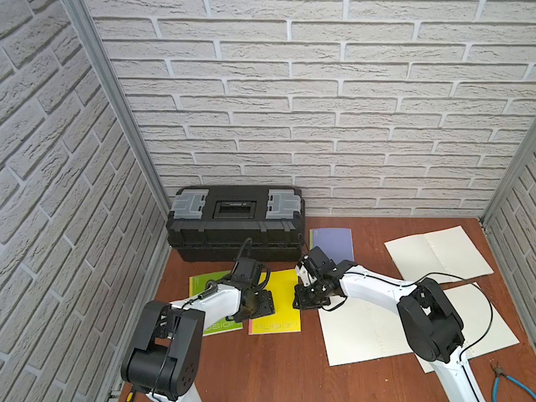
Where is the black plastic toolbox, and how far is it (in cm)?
(210, 223), 97.1 cm
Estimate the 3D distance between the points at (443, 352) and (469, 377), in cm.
10.1
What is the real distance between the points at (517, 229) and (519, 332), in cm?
34.5
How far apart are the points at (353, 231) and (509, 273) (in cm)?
55.1
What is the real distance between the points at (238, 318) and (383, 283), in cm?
41.8
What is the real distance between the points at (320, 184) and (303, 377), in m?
0.642
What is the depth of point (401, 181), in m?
1.159
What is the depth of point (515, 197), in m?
1.113
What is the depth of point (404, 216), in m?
1.262
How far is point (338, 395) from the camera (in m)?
0.842
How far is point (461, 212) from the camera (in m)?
1.265
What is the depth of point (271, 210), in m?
1.002
